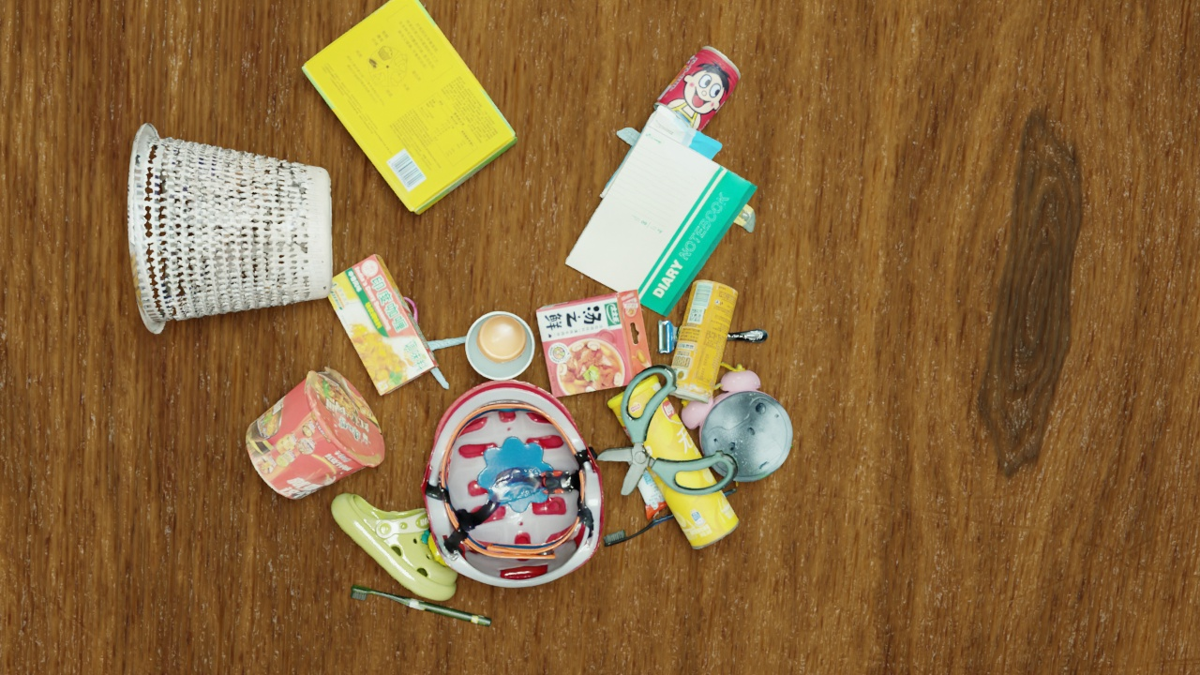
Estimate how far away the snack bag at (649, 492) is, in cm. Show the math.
Edge pixels: (644, 470), (660, 512)
Physical size parallel to the image plane ≈ 5.9 cm
Apparent size = √((660 − 644)² + (512 − 470)²) = 45 px
Focal length ≈ 860 px
Distance from the camera = focal length × physical size / apparent size = 860 × 5.9 / 45 = 112.8 cm
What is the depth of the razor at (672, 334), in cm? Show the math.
Edge pixels: (658, 336), (768, 336)
Physical size parallel to the image plane ≈ 14.2 cm
Apparent size = 768 − 658 = 110 px
Distance from the camera = focal length × physical size / apparent size = 860 × 14.2 / 110 = 111.0 cm
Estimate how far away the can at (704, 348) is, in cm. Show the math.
Edge pixels: (715, 281), (686, 400)
Physical size parallel to the image plane ≈ 15.1 cm
Apparent size = √((715 − 686)² + (400 − 281)²) = 122 px
Distance from the camera = focal length × physical size / apparent size = 860 × 15.1 / 122 = 106.4 cm
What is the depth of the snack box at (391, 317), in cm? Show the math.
Edge pixels: (373, 254), (444, 386)
Physical size parallel to the image plane ≈ 18.3 cm
Apparent size = √((444 − 373)² + (386 − 254)²) = 150 px
Distance from the camera = focal length × physical size / apparent size = 860 × 18.3 / 150 = 104.9 cm
